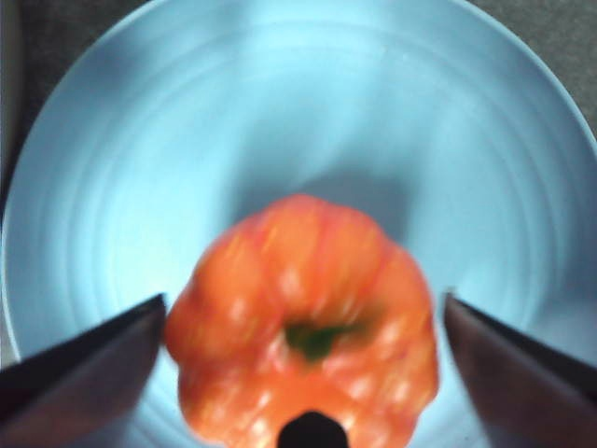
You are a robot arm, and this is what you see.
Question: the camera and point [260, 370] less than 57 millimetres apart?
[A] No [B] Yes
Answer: A

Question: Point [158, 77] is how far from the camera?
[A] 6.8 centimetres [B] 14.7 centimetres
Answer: B

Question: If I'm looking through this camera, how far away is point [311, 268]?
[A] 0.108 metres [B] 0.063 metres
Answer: A

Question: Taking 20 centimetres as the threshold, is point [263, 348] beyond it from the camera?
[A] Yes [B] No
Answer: B

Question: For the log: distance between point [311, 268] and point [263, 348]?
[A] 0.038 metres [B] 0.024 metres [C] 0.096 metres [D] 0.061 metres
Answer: B

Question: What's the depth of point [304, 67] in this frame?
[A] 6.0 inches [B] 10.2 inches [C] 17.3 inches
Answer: A

